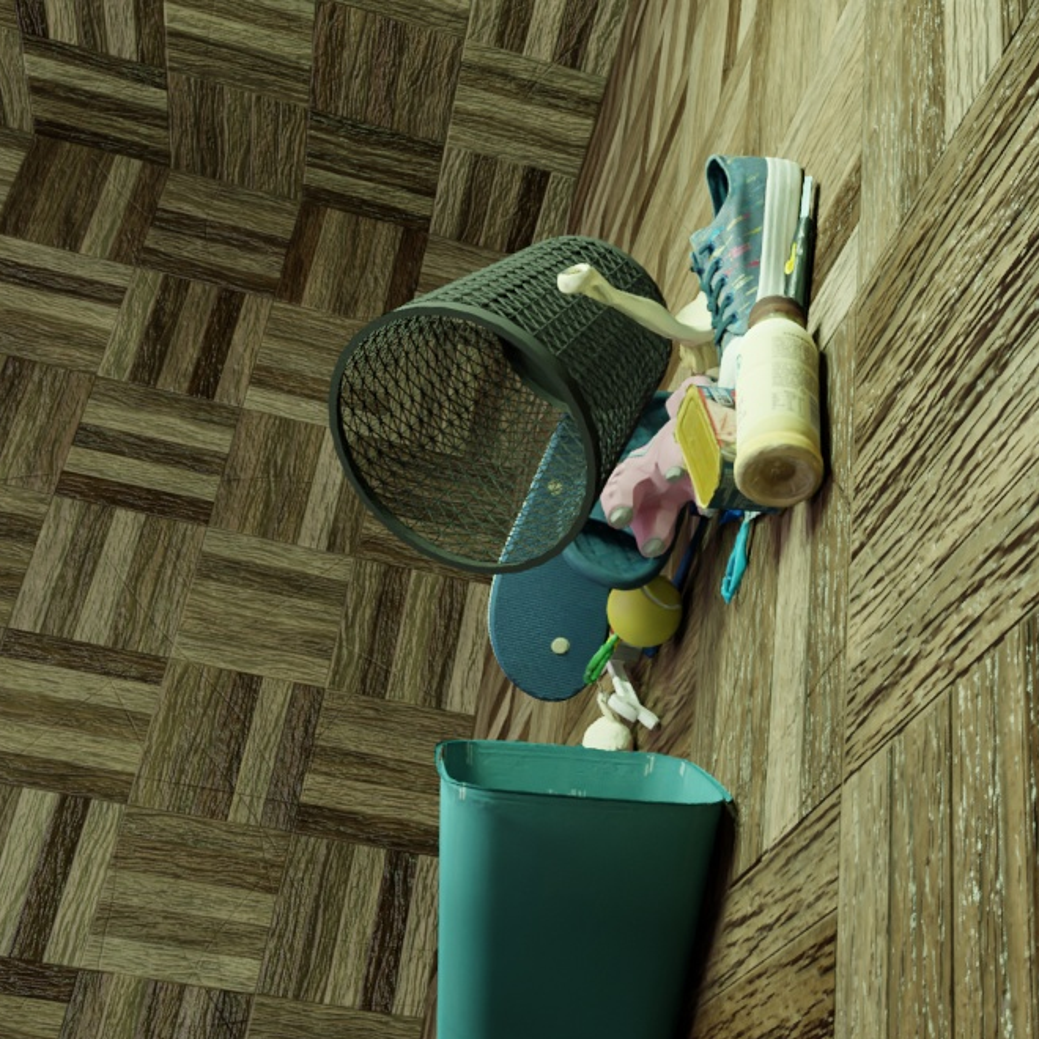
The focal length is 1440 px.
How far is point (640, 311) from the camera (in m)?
1.08
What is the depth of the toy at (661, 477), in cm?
116.5
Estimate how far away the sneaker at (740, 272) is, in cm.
112.2
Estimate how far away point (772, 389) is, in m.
0.93
